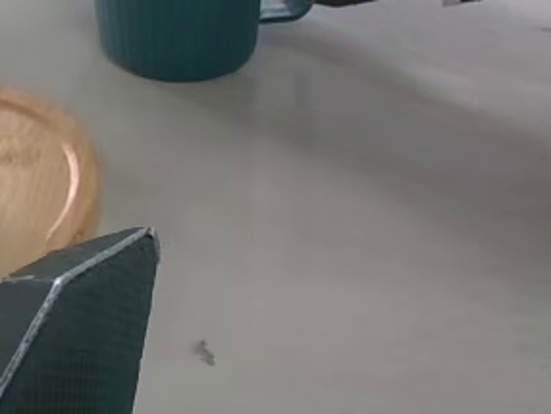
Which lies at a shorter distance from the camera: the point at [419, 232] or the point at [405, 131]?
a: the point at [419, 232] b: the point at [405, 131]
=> a: the point at [419, 232]
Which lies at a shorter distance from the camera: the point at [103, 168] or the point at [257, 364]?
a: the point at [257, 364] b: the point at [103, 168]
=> a: the point at [257, 364]
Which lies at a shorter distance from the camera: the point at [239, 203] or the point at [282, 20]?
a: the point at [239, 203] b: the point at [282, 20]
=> a: the point at [239, 203]
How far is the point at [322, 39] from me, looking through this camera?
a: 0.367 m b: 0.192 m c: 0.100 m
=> a: 0.367 m
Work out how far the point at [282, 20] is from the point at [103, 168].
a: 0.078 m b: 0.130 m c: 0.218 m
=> b: 0.130 m
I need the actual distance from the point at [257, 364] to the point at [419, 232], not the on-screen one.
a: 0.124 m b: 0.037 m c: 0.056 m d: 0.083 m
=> d: 0.083 m
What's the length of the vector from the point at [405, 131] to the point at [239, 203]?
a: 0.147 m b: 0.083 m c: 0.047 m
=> b: 0.083 m
